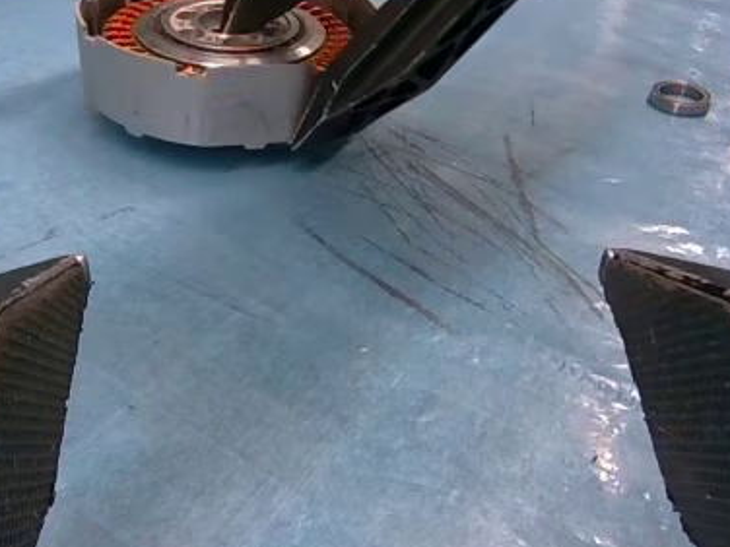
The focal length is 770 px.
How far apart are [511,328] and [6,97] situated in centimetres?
17.4

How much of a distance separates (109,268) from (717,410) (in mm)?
126

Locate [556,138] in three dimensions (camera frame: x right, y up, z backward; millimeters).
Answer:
(60, 42, -244)

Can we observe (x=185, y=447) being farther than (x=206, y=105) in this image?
No

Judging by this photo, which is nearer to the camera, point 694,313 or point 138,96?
point 694,313

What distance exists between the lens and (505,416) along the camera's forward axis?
14.5cm

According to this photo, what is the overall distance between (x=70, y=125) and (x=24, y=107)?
21 mm

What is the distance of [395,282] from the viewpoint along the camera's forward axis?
176 millimetres

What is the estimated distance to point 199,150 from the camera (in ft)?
0.711

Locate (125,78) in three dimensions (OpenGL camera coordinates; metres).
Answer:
(-0.066, 0.053, -0.202)

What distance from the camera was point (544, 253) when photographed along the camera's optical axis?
7.57 inches

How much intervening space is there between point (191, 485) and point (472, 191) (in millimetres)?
121

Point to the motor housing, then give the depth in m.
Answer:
(208, 78), 0.196 m

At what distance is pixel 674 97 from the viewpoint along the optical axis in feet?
0.918

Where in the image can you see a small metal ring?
(676, 97)

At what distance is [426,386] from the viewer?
14.9 cm

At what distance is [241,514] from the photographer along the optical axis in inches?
4.67

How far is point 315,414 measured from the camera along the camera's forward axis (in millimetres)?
139
